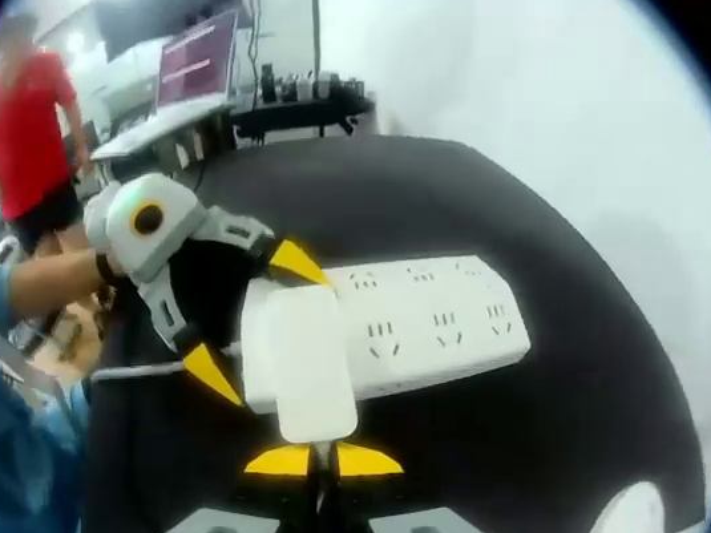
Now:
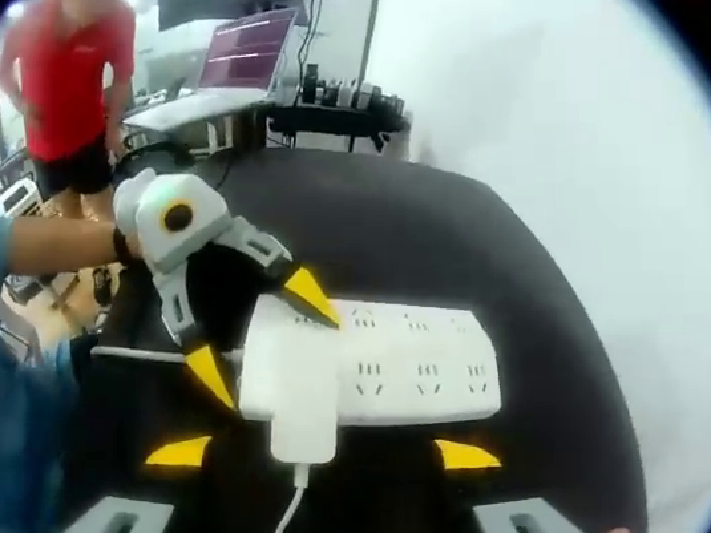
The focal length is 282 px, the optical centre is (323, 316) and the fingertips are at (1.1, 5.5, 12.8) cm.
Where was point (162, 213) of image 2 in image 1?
[132, 218]
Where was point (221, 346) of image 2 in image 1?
[218, 342]
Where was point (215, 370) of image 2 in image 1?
[216, 368]
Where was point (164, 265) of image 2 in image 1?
[145, 272]
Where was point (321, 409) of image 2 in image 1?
[334, 382]
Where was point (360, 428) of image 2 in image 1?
[384, 397]
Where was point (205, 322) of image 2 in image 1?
[196, 321]
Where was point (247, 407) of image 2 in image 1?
[254, 398]
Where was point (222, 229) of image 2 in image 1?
[198, 222]
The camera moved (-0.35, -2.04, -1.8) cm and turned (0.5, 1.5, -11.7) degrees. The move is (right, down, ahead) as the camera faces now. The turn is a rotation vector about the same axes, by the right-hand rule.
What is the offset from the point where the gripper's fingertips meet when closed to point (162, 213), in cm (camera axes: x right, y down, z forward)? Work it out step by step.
Same point in image 1: (132, 218)
Lens distortion: too large to triangulate
Depth ≈ 16.7 cm
Right of the camera ≈ -11.4 cm
Down from the camera ≈ -7.3 cm
Offset = (right, down, depth) − fingertips = (-11.4, -7.3, 16.7) − (1.1, 5.5, 12.8) = (-12.5, -12.8, 3.9) cm
Would the fingertips close on that exact spot? no
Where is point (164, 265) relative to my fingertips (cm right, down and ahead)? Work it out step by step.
Same point in image 1: (145, 272)
Lens distortion: too large to triangulate
Depth ≈ 19.1 cm
Right of the camera ≈ -12.4 cm
Down from the camera ≈ -4.0 cm
Offset = (right, down, depth) − fingertips = (-12.4, -4.0, 19.1) − (1.1, 5.5, 12.8) = (-13.5, -9.5, 6.3) cm
Would the fingertips close on that exact spot? no
